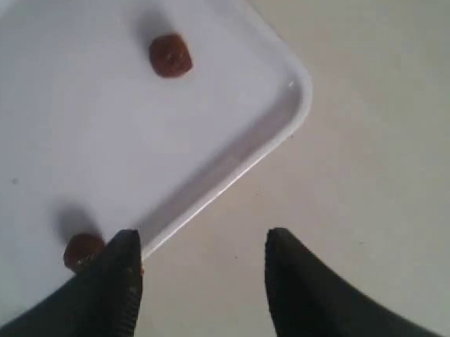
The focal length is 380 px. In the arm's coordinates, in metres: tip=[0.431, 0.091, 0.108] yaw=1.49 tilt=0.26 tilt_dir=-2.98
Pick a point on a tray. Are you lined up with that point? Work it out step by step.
Tray: pixel (74, 142)
Going straight down, the gripper lands at: (211, 185)
Error right in the picture ~ -0.087 m
Error up in the picture ~ 0.025 m
Picture right, in the arm's axes = (cos(yaw), sin(yaw)) = (cos(1.49), sin(1.49)) = (0.081, 0.997)
Picture up, in the arm's axes = (-sin(yaw), cos(yaw)) = (-0.997, 0.081)
Move = error right * picture right + error up * picture up = -0.087 * (0.081, 0.997) + 0.025 * (-0.997, 0.081) = (-0.032, -0.085) m
Target = tip + move = (0.431, 0.091) + (-0.032, -0.085) = (0.399, 0.006) m
Length of the move = sqrt((-0.032)**2 + (-0.085)**2) = 0.091 m
Lined up (within 0.02 m)? 0.091 >= 0.02, so no
